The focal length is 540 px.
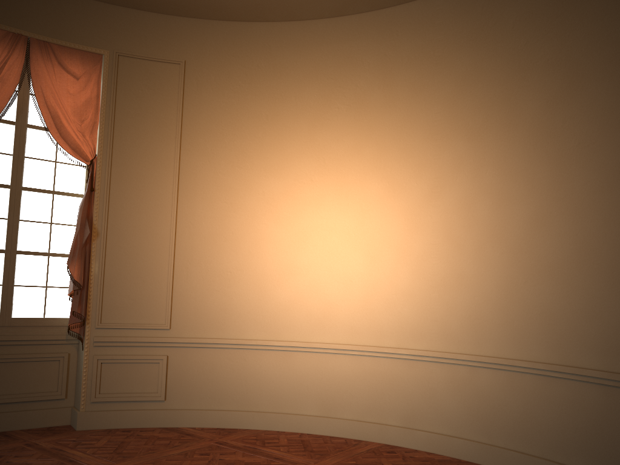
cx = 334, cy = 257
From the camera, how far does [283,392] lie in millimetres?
5397

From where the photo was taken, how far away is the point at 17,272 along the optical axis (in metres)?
5.14

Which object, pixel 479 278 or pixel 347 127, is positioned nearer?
pixel 479 278

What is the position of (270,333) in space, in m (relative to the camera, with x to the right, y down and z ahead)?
(-0.66, 0.78, 5.47)

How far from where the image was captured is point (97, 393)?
521cm

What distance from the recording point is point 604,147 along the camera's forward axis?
3.83 meters

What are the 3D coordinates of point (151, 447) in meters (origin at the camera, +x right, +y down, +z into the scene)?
(-1.58, 1.64, 4.62)

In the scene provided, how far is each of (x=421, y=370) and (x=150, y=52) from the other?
166 inches

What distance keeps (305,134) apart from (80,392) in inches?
134

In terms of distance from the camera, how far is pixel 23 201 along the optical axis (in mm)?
5200

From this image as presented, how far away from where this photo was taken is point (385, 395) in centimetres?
506

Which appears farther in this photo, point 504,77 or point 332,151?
point 332,151

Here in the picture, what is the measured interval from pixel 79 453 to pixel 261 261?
2359 mm

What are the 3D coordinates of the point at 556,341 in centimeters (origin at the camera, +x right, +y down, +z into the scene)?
(168, 63, 406)

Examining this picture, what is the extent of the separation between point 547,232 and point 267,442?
304 cm

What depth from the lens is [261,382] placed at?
544 cm

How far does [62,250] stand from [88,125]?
129 cm

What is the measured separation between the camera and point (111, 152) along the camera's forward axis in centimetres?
540

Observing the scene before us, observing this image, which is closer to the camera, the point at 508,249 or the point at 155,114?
the point at 508,249

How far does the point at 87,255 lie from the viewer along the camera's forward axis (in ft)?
17.1

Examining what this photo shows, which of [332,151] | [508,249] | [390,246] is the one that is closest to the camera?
[508,249]

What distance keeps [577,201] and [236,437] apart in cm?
361

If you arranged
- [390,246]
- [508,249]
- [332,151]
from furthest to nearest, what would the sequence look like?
[332,151], [390,246], [508,249]
